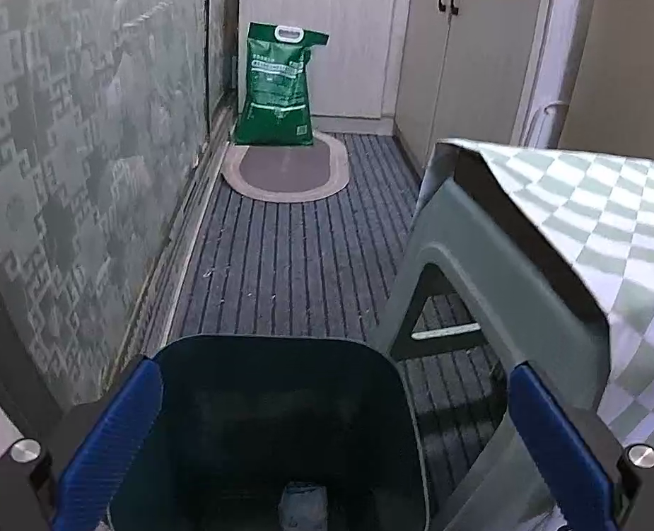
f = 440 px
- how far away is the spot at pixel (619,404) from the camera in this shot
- It's about 18.2 centimeters away.
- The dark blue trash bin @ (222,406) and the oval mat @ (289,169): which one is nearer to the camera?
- The dark blue trash bin, it seems.
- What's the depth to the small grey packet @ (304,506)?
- Its depth is about 48.9 centimeters.
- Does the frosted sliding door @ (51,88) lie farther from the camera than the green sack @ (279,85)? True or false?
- false
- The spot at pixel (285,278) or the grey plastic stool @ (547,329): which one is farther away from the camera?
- That would be the spot at pixel (285,278).
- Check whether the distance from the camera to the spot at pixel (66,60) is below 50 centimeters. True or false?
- true
